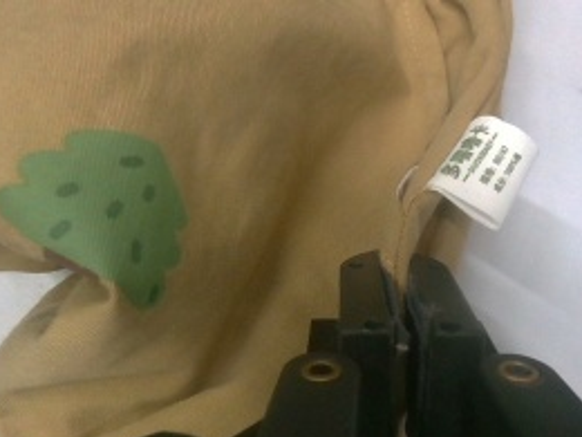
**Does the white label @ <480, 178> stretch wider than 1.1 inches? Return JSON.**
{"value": false}

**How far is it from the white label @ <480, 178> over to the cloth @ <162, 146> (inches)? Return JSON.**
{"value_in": 2.2}

